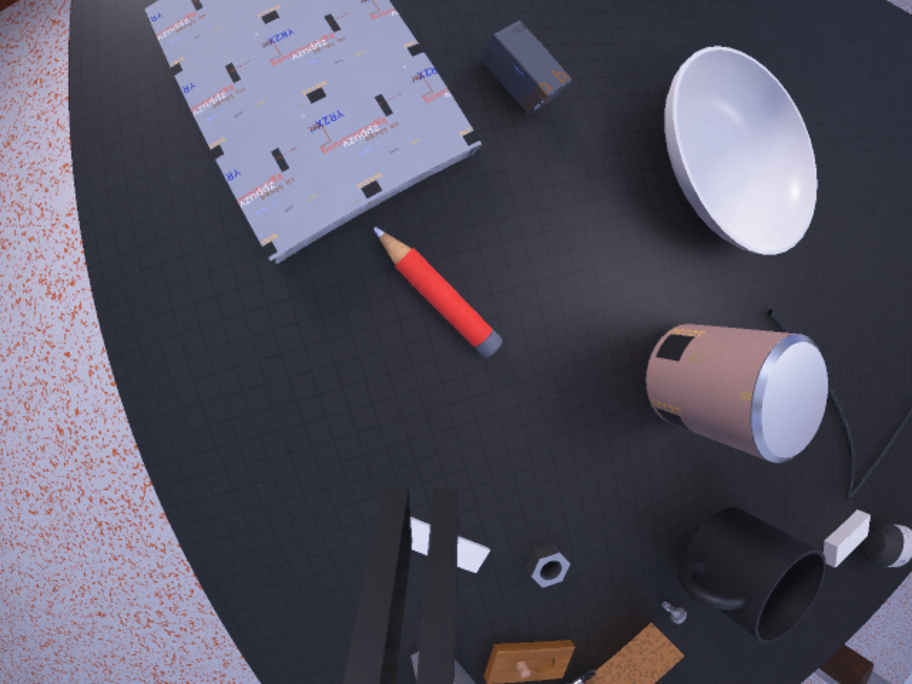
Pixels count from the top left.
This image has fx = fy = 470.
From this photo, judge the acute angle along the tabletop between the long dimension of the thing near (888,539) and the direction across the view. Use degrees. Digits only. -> 20
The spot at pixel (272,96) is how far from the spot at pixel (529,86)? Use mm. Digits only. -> 150
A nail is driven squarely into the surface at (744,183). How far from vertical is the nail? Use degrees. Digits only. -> 1
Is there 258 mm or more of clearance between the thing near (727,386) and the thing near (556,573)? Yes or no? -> no
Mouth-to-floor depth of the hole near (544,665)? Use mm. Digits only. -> 4
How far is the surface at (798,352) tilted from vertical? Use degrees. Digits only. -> 90
